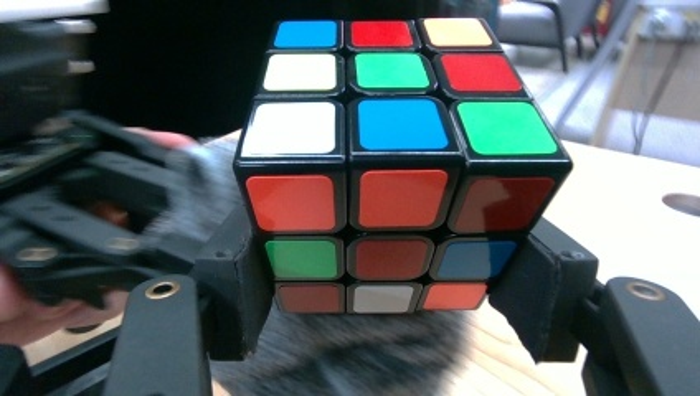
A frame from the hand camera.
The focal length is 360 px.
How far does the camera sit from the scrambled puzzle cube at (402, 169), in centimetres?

Approximately 6.3 centimetres

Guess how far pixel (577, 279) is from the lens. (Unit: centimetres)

Approximately 6.9 centimetres

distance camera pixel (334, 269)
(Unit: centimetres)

Approximately 8.6 centimetres

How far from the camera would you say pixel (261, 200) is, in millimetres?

Approximately 68 millimetres

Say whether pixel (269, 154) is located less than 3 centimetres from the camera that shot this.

No

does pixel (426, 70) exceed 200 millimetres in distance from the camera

No

